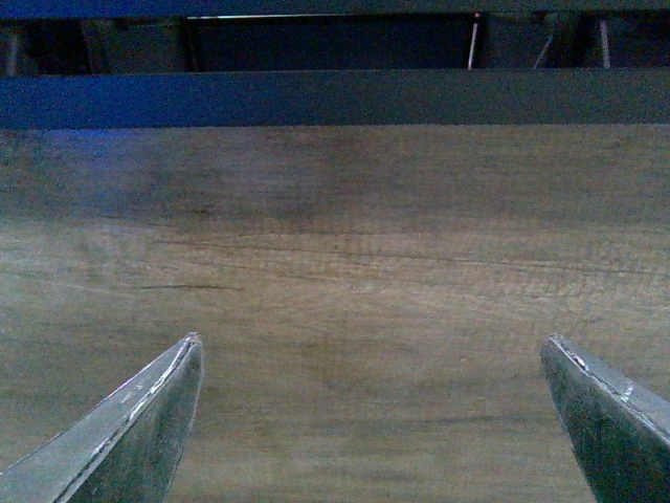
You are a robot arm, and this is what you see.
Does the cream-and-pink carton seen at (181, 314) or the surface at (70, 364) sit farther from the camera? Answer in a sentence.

The camera can't see the cream-and-pink carton from here.

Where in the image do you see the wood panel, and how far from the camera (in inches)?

(335, 263), 10 in

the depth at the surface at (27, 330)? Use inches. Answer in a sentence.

The depth at the surface at (27, 330) is 12 in.

